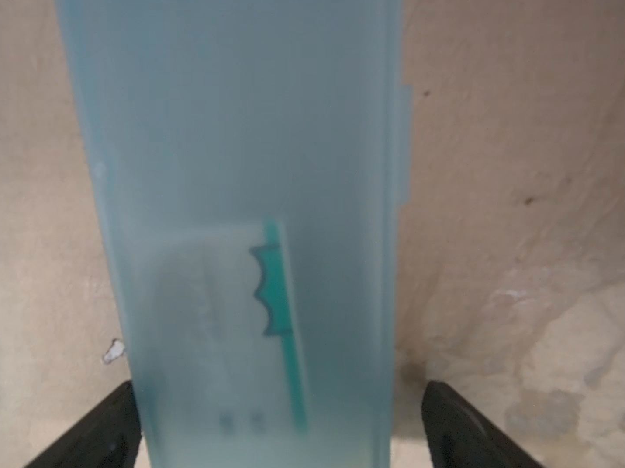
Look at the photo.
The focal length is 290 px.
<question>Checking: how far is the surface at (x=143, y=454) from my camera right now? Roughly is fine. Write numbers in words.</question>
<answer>One hundred six millimetres.</answer>
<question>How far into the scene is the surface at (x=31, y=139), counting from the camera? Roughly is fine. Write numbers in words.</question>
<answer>Seventy-nine millimetres.</answer>
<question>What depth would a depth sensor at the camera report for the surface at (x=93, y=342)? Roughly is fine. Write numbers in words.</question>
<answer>Ninety-four millimetres.</answer>
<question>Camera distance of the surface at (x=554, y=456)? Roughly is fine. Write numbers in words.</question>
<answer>One hundred fourteen millimetres.</answer>
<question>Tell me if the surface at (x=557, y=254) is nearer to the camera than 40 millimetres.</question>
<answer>No.</answer>
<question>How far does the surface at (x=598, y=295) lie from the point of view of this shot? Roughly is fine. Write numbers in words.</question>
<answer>One hundred one millimetres.</answer>
